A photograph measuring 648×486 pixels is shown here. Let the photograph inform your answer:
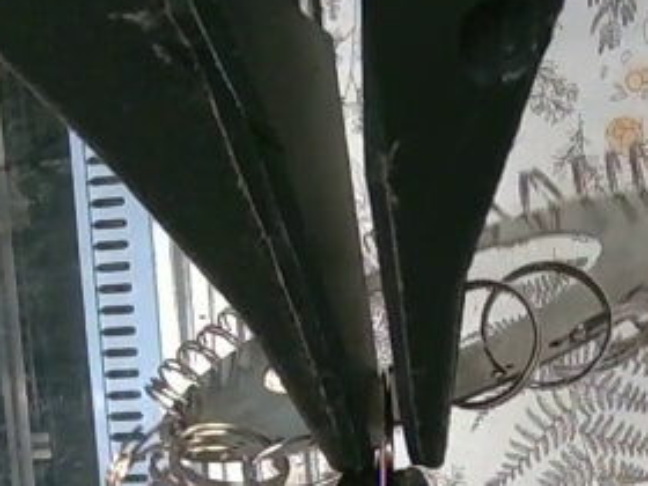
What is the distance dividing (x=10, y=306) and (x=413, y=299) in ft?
1.374

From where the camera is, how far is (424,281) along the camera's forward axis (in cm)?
10.3

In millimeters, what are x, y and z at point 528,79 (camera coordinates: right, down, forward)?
(18, -14, 82)

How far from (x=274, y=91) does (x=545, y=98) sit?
35.7cm

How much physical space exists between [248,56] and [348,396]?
52 mm

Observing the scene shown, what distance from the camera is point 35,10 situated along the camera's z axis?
7.7 centimetres

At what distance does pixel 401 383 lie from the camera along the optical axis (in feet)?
0.389

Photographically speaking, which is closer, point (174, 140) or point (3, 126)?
point (174, 140)

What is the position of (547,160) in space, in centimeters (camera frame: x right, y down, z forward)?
(10.6, -3.8, 43.1)

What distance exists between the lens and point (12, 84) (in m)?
0.490

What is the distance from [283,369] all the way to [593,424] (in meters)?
0.338

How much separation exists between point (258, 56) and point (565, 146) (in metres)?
0.358

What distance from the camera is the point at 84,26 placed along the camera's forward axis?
3.09 inches

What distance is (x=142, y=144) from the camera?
0.090 m

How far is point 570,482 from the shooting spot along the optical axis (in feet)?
1.380

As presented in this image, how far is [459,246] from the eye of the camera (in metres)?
0.099

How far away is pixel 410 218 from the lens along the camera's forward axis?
9.6 cm

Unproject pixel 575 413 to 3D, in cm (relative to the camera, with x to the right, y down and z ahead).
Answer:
(12.1, 8.1, 42.2)
